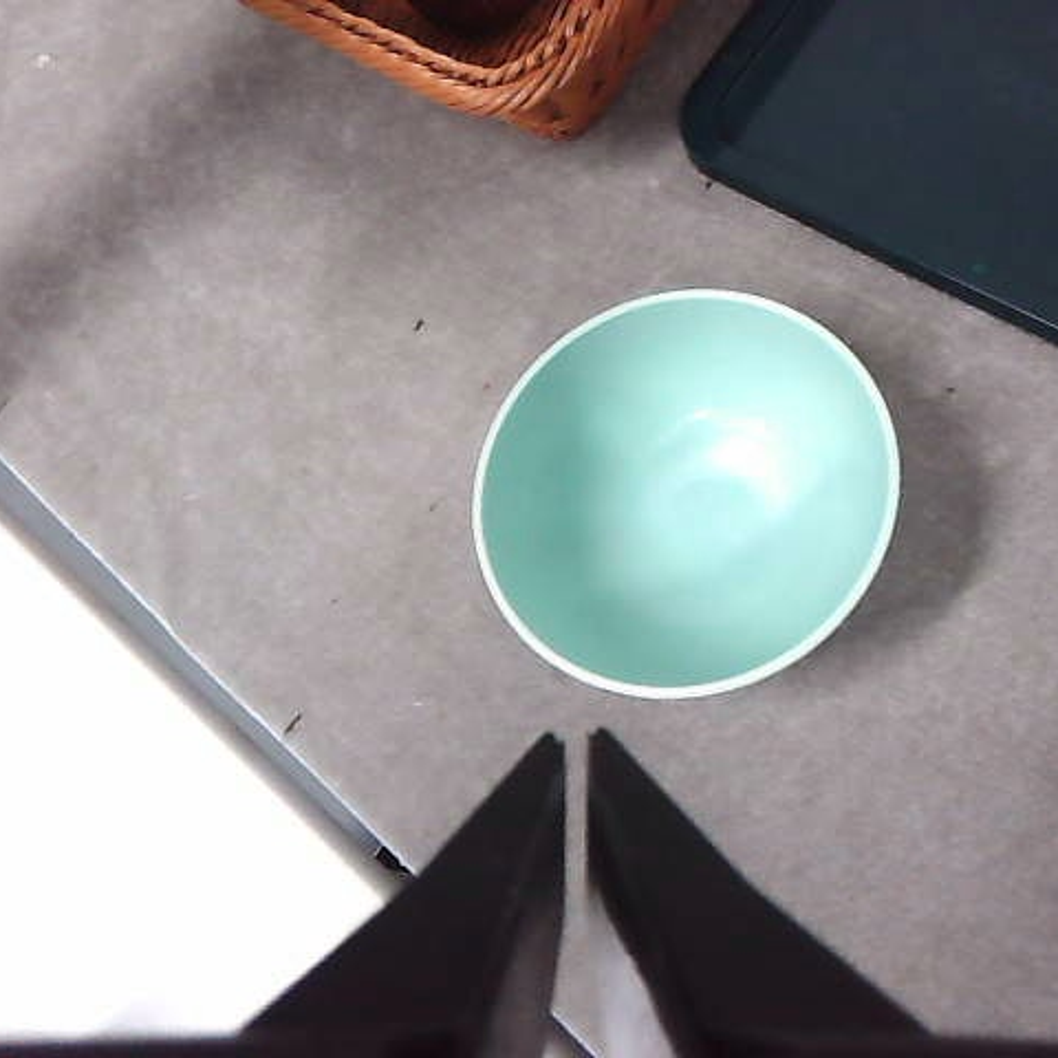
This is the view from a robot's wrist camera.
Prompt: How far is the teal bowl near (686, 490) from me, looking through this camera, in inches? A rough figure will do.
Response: approximately 13 in

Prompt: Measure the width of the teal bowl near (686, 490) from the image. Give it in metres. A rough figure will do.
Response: approximately 0.12 m

